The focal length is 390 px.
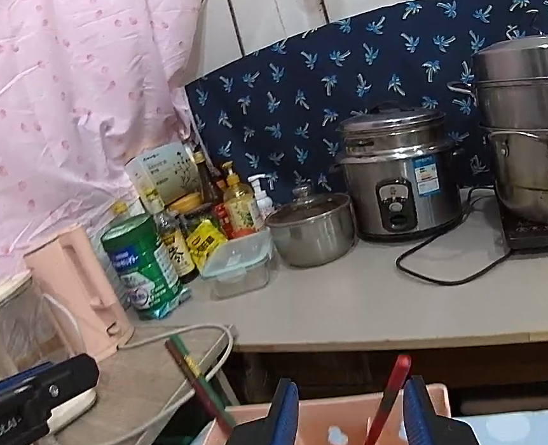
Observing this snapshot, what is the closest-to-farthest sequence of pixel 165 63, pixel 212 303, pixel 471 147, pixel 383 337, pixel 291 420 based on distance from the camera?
pixel 291 420 < pixel 383 337 < pixel 212 303 < pixel 471 147 < pixel 165 63

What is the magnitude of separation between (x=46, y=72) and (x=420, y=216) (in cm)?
90.2

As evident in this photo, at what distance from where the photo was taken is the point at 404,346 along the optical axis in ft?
1.59

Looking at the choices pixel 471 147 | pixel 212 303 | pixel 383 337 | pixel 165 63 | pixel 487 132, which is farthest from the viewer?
pixel 165 63

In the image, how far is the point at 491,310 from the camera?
47.0 cm

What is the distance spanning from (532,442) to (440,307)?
0.26 m

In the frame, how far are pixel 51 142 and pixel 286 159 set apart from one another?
668mm

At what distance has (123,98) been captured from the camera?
0.98 meters

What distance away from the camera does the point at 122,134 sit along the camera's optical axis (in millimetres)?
1003

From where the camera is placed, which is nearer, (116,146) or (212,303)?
(212,303)

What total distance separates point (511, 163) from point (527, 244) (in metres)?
0.14

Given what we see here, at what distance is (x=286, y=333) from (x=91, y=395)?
32.9 centimetres

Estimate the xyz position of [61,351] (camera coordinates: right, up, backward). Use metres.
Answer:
(-0.391, -0.205, -0.606)

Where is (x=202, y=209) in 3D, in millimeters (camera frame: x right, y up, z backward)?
(-180, 35, -983)

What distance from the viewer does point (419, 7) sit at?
2.680ft

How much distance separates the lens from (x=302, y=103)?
1057mm

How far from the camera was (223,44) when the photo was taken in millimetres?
1191

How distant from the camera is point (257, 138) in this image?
3.854ft

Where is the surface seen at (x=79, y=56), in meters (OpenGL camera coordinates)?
(-0.520, 0.447, -0.874)

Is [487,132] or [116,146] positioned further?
[116,146]

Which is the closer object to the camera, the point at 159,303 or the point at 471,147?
the point at 159,303

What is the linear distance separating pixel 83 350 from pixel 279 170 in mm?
773

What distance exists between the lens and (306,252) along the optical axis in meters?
0.80
